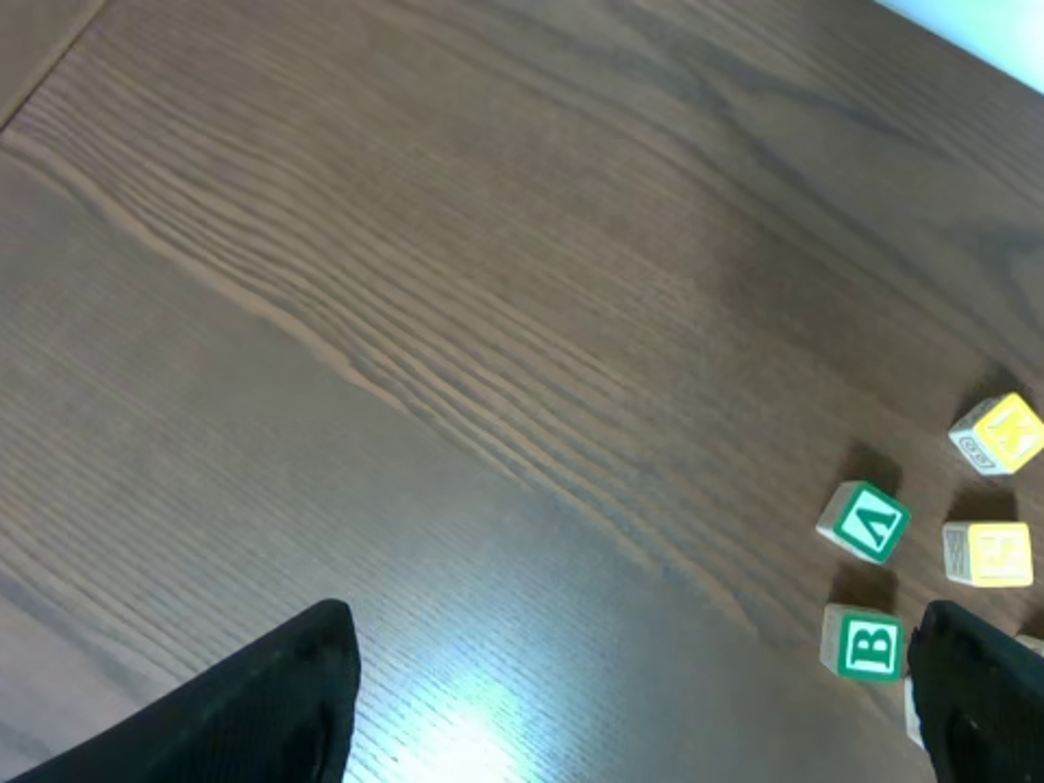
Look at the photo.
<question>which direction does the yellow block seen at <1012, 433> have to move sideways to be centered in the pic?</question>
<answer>Left.</answer>
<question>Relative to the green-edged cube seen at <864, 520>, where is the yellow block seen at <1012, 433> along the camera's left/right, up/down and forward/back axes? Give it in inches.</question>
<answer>Right: 3.0 in, up: 1.7 in, forward: 0.2 in.</answer>
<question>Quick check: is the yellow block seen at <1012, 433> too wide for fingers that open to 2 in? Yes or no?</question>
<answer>No.</answer>
